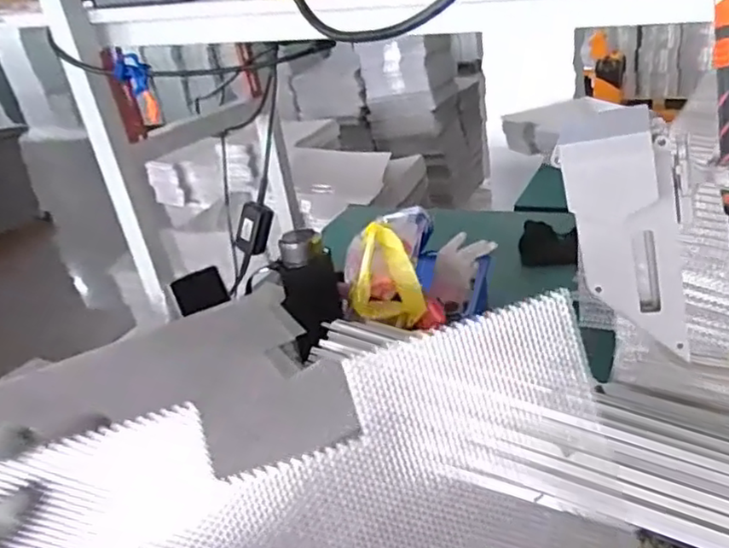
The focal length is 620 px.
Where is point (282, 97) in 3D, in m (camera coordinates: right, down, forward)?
(-0.318, -0.734, 2.706)

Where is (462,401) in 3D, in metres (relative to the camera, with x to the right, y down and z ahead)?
(0.113, 0.144, 0.698)

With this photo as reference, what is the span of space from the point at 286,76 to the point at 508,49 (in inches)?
38.76

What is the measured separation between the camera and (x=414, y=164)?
7.620 ft

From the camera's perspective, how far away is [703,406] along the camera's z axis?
59.8cm

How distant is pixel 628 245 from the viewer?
1.252ft

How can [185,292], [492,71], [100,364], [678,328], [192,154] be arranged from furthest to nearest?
[192,154] → [492,71] → [185,292] → [100,364] → [678,328]

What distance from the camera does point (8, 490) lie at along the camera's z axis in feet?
1.121

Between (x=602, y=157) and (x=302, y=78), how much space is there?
2.506 m

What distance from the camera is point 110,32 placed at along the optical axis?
0.827m

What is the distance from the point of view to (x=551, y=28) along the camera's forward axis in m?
1.985

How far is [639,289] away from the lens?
0.403m

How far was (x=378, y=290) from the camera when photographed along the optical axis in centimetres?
103.3

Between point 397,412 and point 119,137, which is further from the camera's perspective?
point 119,137

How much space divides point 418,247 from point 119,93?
1.642ft

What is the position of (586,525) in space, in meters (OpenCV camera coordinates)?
(0.222, 0.252, 0.598)

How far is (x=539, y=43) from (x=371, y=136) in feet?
3.384

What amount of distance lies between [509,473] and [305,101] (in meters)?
2.338

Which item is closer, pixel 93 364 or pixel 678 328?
pixel 678 328

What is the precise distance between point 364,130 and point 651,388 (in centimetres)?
240.9

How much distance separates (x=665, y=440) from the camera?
61.6cm

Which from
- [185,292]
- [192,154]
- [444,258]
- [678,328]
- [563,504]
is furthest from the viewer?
[192,154]

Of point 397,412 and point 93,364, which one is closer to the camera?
point 397,412
